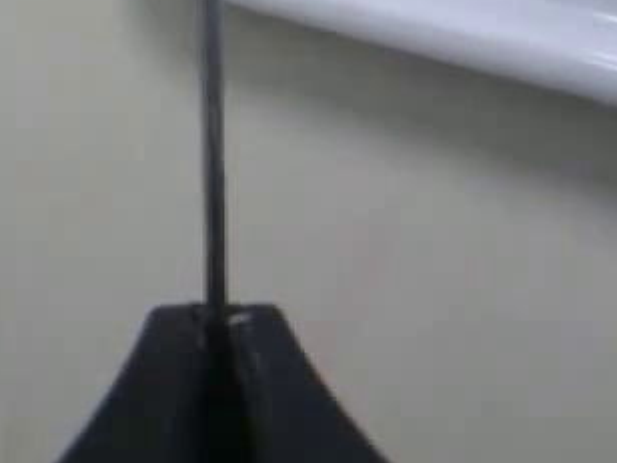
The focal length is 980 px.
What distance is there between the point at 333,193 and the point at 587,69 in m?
0.054

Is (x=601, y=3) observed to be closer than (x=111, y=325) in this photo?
Yes

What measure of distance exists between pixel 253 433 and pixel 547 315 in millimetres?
110

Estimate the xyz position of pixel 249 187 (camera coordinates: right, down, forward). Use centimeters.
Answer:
(-1.2, -0.9, 20.9)

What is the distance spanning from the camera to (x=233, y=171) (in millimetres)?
211

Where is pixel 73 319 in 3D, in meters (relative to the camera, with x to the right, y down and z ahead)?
(-0.052, 0.020, 0.218)

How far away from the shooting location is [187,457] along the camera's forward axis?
8.5 cm

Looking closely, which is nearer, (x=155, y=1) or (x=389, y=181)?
(x=389, y=181)

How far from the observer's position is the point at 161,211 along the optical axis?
0.704 ft

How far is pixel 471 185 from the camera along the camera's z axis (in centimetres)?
19.5

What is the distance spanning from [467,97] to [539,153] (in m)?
0.018

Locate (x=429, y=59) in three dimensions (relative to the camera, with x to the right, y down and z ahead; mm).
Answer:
(25, -35, 200)

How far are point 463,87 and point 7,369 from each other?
118mm

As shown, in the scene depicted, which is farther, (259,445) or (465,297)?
(465,297)

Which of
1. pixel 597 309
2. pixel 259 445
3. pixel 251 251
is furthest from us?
pixel 251 251

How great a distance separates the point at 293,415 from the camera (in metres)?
0.092

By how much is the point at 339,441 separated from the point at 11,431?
150mm

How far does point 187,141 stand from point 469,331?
0.071 m

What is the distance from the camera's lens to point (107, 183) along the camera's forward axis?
0.220 meters

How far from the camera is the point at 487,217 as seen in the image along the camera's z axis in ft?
0.633

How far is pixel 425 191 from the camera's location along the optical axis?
0.197 m

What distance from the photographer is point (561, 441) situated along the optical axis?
0.185 metres

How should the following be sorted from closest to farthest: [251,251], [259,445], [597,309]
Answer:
[259,445], [597,309], [251,251]
